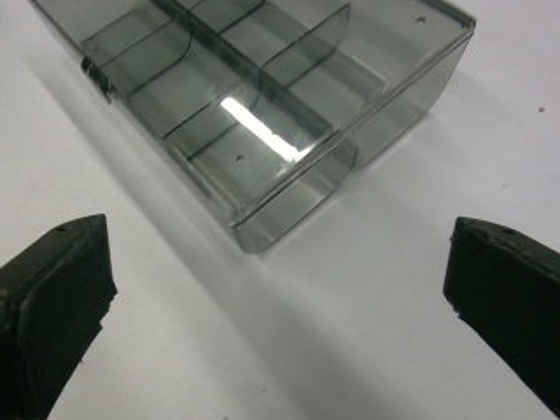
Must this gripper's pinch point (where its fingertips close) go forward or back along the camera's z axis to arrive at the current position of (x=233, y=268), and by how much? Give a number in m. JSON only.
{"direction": "forward", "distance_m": 0.052}

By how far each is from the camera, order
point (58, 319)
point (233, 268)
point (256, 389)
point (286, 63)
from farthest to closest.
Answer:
point (286, 63)
point (233, 268)
point (256, 389)
point (58, 319)

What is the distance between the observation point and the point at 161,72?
21.3 centimetres

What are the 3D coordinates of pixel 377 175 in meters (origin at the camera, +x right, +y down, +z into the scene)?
(0.044, -0.016, 0.180)

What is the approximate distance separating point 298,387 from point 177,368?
0.157ft

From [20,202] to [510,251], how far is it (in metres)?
0.207

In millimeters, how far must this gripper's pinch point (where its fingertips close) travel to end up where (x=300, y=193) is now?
37

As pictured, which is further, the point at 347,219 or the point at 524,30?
the point at 524,30

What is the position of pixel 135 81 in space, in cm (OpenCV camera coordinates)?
(-8.3, -7.4, 21.2)

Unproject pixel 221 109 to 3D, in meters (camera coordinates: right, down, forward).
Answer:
(-0.031, -0.053, 0.200)

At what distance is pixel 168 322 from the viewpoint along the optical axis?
15.6cm

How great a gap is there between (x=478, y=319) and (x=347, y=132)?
0.251ft

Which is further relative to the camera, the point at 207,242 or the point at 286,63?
the point at 286,63

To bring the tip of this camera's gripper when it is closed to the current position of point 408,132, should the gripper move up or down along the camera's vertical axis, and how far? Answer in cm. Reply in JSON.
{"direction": "up", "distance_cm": 4.4}

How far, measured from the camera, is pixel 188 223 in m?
0.174

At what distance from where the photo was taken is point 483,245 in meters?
0.086

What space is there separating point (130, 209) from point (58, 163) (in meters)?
0.053

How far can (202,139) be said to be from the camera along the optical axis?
193 mm

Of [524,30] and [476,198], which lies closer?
[476,198]

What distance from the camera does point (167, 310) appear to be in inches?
6.21

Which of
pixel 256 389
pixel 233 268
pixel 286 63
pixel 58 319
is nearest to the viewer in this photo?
pixel 58 319

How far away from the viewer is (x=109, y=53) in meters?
0.223

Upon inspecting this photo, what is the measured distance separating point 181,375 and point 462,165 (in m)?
0.152

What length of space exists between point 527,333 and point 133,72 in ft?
0.714

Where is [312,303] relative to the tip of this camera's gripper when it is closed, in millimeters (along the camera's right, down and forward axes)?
(14, 32, 44)

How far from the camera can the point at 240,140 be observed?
0.191 metres

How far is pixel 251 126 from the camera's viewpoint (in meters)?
0.194
